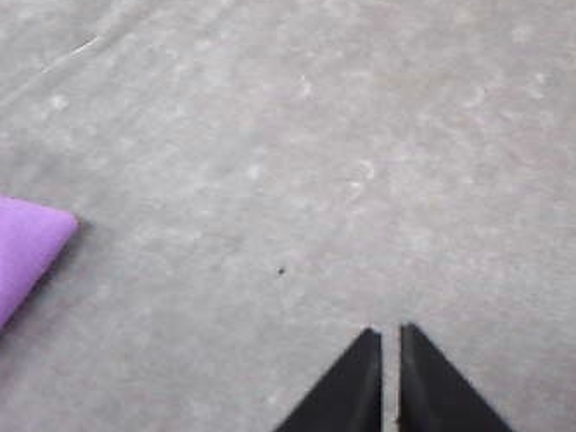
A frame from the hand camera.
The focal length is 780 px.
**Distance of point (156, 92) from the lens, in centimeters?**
roughly 40.4 centimeters

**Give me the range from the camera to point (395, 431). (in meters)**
roughly 0.115 meters

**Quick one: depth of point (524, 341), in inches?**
roughly 10.7 inches

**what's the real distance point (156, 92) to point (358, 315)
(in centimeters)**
roughly 17.4 centimeters

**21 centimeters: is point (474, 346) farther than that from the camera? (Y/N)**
Y

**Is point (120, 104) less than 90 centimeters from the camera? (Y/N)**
Y

